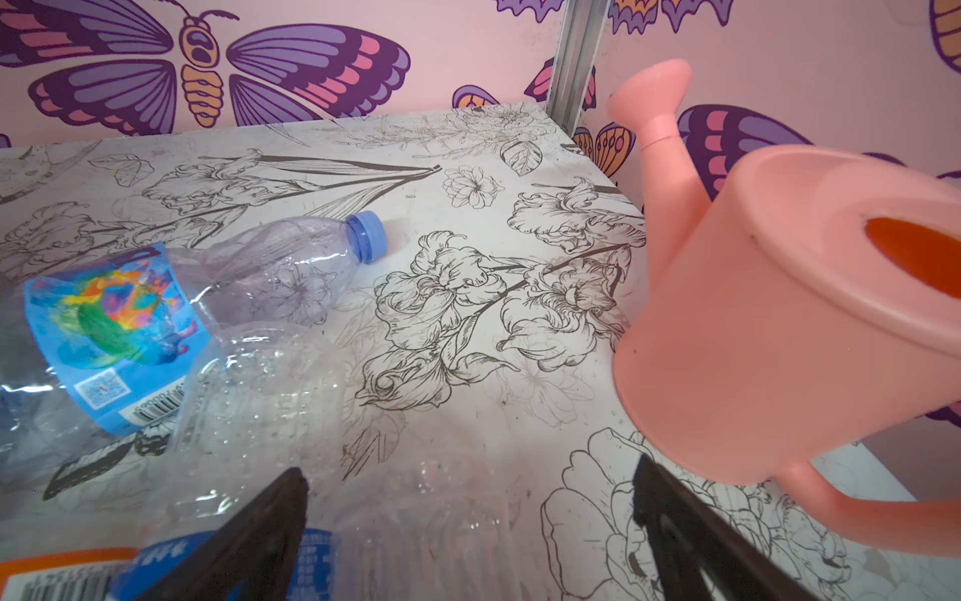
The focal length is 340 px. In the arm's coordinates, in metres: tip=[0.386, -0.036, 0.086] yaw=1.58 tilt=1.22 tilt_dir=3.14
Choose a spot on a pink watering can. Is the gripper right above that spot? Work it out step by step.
Pink watering can: pixel (780, 312)
Where the gripper would land: (468, 542)
Offset right in the image ≈ 0.095 m
Offset up in the image ≈ 0.042 m
Image right, in the arm's axes = (cos(yaw), sin(yaw)) = (cos(1.58), sin(1.58)) = (-0.009, 1.000)
Image up, in the arm's axes = (-sin(yaw), cos(yaw)) = (-1.000, -0.009)
Move = offset right × image right + offset up × image up = 0.095 × (-0.009, 1.000) + 0.042 × (-1.000, -0.009) = (-0.043, 0.095) m
New position = tip + move = (0.386, -0.036) + (-0.043, 0.095) = (0.343, 0.059) m
Distance to move = √((-0.043)² + 0.095²) = 0.104 m
Lined up (within 0.02 m)? 0.104 ≥ 0.02, so no
